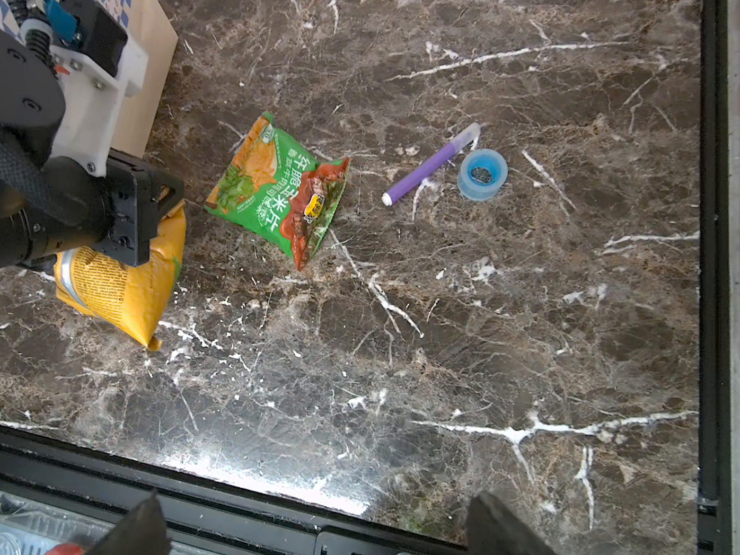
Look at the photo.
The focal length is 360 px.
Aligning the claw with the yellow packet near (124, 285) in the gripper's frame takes 15.9 centimetres to the left and 2.3 centimetres down.
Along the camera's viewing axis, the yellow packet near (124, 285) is 29.0 centimetres out.
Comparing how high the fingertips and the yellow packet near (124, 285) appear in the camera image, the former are lower.
